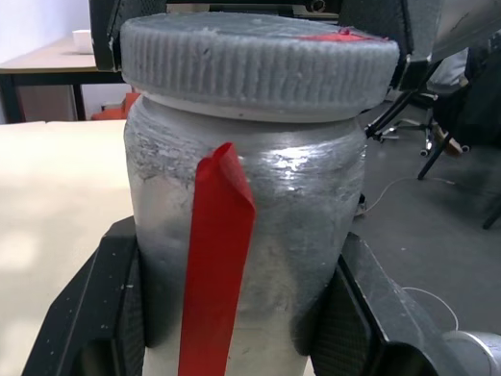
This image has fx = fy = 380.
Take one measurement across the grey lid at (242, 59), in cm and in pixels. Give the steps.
Physical size ≈ 4.4 cm
Edges: (121, 46), (391, 77)
Size in pixels = √((391 − 121)² + (77 − 46)²) = 272 px
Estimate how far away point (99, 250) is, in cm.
7.4
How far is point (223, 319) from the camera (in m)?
0.07
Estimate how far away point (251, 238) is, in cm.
6.0
